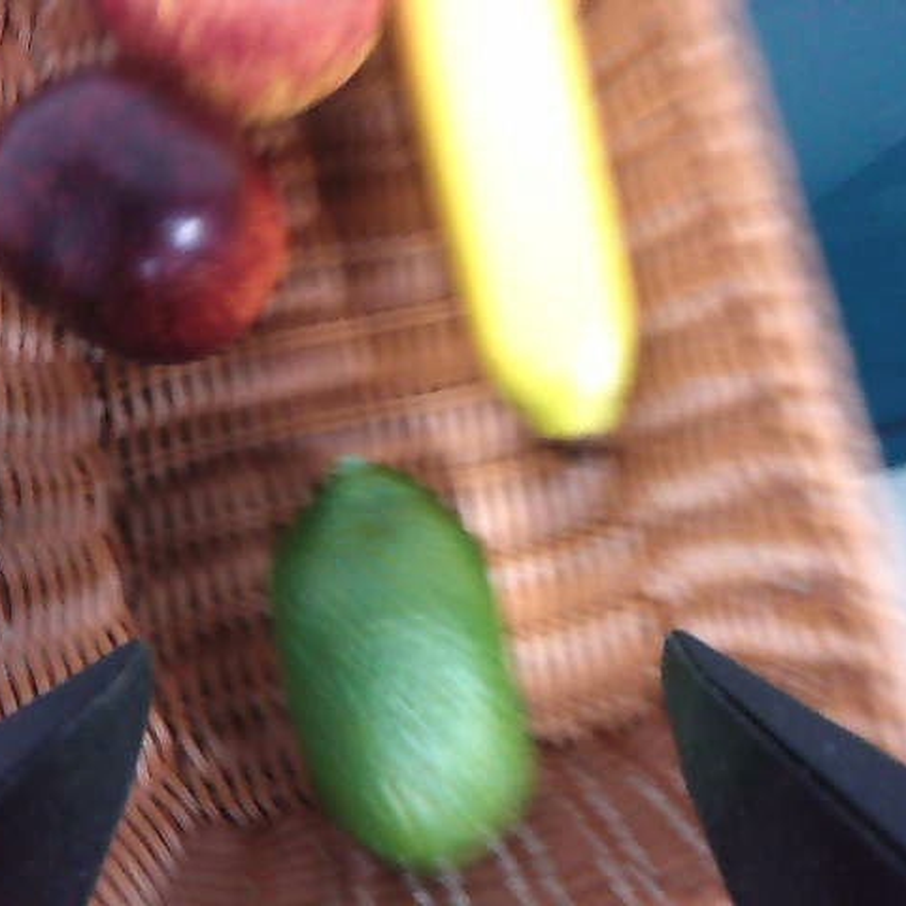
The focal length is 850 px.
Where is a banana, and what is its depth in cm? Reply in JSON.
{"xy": [495, 67], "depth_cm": 20.2}
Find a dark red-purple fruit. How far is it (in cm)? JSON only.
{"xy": [129, 216], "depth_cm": 17.5}
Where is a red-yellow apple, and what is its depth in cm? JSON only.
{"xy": [265, 57], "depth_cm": 18.3}
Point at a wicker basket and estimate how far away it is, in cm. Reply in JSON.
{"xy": [67, 501], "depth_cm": 20.5}
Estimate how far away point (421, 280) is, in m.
0.239
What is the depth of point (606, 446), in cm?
23.9
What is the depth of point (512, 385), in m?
0.211
